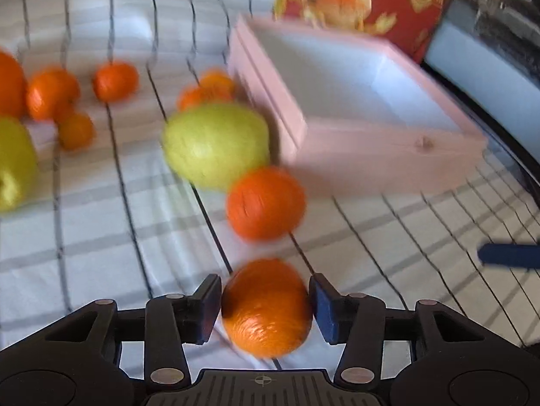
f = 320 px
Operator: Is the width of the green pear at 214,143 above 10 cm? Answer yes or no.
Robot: No
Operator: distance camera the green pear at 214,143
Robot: About 18.0 cm
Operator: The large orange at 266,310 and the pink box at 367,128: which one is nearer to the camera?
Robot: The large orange
